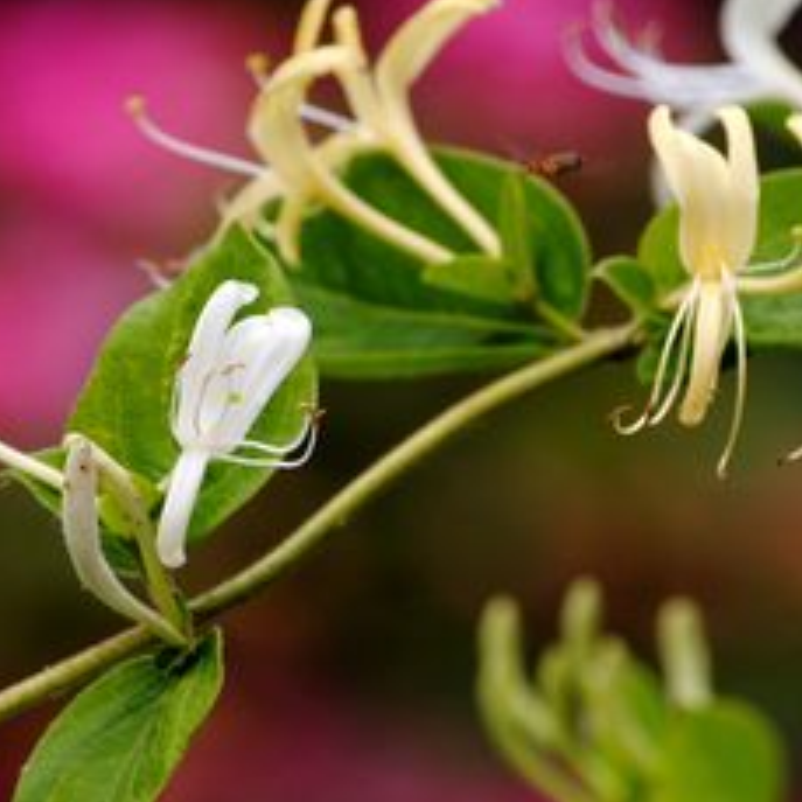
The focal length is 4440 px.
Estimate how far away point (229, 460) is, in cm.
46.7
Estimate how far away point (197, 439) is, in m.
0.46
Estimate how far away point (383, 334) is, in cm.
52.0
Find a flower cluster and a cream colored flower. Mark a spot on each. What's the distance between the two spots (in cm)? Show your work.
Flower cluster: pixel (344, 134), depth ≈ 51.8 cm
Cream colored flower: pixel (709, 267), depth ≈ 45.2 cm
Offset across the image ≈ 4.2 cm
Depth offset = 51.8 - 45.2 = 6.6 cm
Total distance = √(offset across the image² + depth offset²) = √(4.2² + 6.6²) = 7.8 cm
